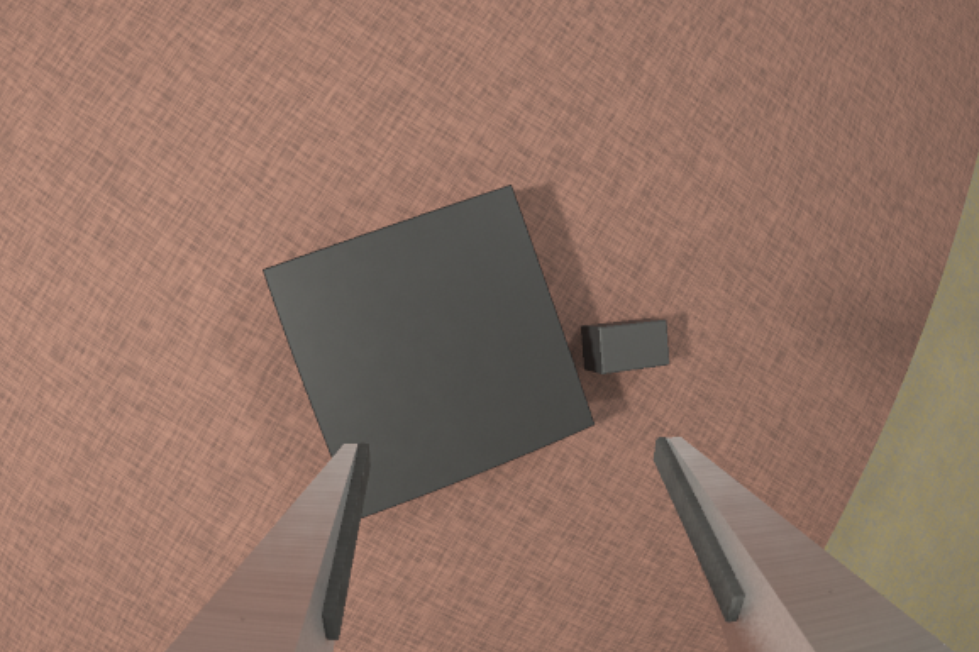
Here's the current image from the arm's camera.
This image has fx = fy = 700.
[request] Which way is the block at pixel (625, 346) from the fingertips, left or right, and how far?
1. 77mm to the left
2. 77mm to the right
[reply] 2
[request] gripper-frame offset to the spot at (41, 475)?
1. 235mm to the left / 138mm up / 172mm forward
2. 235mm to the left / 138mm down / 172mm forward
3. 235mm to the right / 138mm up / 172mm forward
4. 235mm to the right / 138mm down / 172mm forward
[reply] 2
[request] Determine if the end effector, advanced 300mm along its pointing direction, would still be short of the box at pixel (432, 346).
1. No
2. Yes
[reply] 1
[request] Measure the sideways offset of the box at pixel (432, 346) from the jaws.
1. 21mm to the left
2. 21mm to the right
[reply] 1
